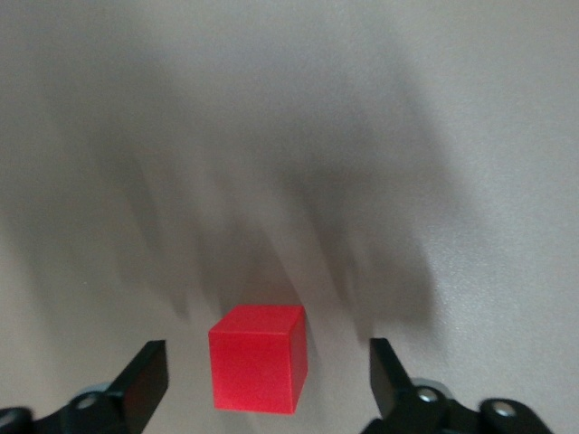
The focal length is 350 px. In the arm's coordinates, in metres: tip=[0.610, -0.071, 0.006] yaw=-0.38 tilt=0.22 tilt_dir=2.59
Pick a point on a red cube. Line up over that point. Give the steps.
Red cube: pixel (258, 352)
Going straight down, the gripper lands at: (268, 345)
Offset right in the picture: about 0.003 m
Offset up in the picture: about 0.009 m
Picture right, in the arm's axes = (cos(yaw), sin(yaw)) = (cos(-0.38), sin(-0.38)) = (0.929, -0.371)
Picture up, in the arm's axes = (-sin(yaw), cos(yaw)) = (0.371, 0.929)
Move = offset right * picture right + offset up * picture up = 0.003 * (0.929, -0.371) + 0.009 * (0.371, 0.929) = (0.006, 0.007) m
New position = tip + move = (0.610, -0.071) + (0.006, 0.007) = (0.616, -0.064) m
Length of the move = sqrt(0.006^2 + 0.007^2) = 0.009 m
Lined up before moving (within 0.02 m)? 0.009 < 0.02, so yes
